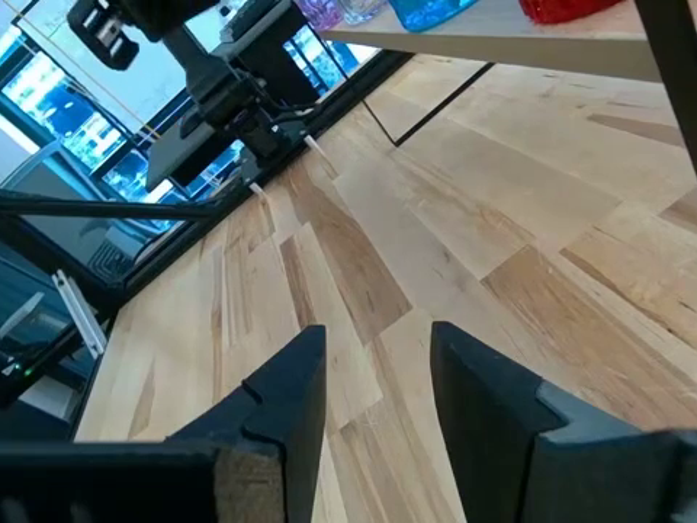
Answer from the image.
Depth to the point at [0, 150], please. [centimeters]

317.2 cm

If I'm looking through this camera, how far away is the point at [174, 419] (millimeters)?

417 mm

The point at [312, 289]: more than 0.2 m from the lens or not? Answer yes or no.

Yes

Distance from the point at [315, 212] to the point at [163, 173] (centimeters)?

66.2 cm

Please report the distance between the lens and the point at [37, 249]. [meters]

0.688 m

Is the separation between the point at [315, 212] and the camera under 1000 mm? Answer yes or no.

Yes

